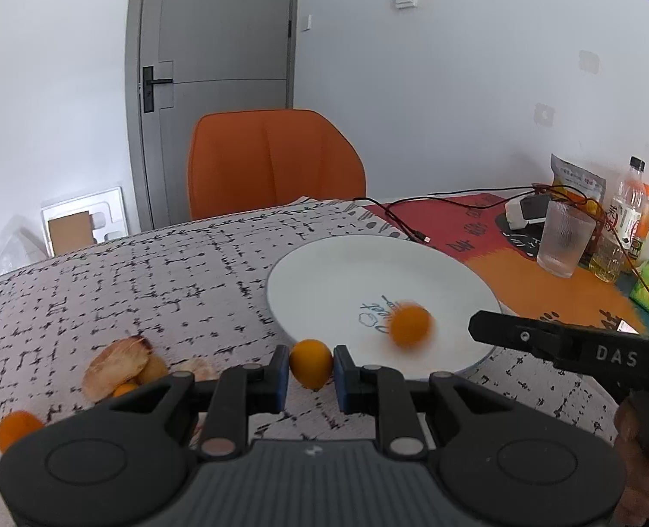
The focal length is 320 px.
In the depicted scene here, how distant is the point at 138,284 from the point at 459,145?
0.906 meters

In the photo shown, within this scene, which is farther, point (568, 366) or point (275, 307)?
point (275, 307)

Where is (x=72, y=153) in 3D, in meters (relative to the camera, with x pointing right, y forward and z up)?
(-1.194, 1.115, 0.545)

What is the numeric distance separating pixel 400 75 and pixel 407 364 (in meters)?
1.058

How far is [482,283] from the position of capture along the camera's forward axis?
0.285m

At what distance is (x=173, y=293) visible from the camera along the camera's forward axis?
0.299 meters

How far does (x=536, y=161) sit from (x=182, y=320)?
0.836 m

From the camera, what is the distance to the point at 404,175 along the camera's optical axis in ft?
3.603

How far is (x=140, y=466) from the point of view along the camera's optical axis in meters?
0.045

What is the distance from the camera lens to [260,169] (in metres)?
0.748

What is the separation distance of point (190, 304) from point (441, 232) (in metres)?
0.396

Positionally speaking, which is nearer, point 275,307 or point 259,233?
point 275,307

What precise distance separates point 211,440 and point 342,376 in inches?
2.29

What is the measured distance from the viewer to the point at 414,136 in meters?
1.002

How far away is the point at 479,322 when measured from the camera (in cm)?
14.4

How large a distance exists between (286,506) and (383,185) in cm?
123.5

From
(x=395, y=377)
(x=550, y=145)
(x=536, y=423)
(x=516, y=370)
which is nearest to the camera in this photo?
(x=536, y=423)

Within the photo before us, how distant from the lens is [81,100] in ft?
3.368

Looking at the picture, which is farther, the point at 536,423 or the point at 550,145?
the point at 550,145

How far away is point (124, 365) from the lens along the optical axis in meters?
0.178

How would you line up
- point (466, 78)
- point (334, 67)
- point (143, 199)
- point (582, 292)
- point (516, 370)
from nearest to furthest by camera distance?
point (516, 370) → point (582, 292) → point (466, 78) → point (334, 67) → point (143, 199)

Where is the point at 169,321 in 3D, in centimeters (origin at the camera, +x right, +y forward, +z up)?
(-13.8, 26.0, -5.1)

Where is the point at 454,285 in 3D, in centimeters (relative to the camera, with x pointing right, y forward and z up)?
(13.1, 30.5, -2.1)
